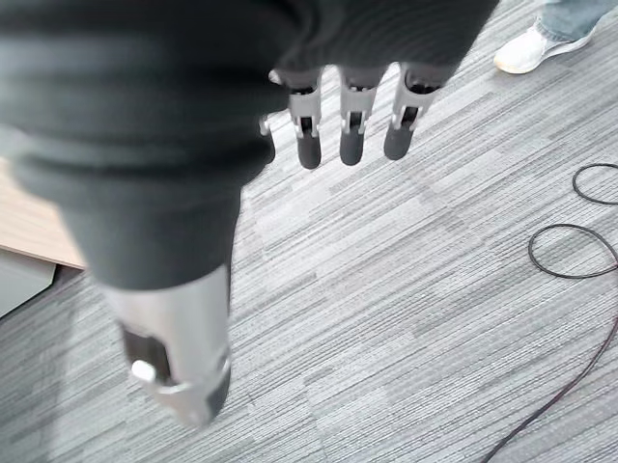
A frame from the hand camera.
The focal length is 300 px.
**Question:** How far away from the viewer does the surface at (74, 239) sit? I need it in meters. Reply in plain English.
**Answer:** Roughly 0.067 meters.

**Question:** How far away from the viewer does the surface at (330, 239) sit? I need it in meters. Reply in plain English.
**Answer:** Roughly 0.687 meters.

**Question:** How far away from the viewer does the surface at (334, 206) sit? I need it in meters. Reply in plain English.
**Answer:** Roughly 0.728 meters.

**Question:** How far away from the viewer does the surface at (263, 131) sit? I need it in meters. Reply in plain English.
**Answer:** Roughly 0.068 meters.

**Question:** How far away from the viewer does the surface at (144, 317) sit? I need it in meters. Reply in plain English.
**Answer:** Roughly 0.079 meters.

